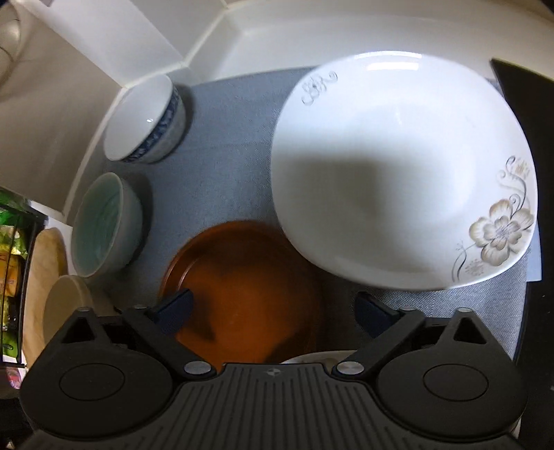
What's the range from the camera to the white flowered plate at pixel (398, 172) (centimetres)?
about 16.5 cm
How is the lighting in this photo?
soft and fairly even
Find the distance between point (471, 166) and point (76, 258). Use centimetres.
about 41.7 cm
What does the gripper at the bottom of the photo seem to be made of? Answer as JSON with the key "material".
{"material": "plastic"}
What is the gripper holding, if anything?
nothing
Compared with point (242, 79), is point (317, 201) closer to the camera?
yes
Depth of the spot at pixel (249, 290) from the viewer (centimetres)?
about 19.7 cm
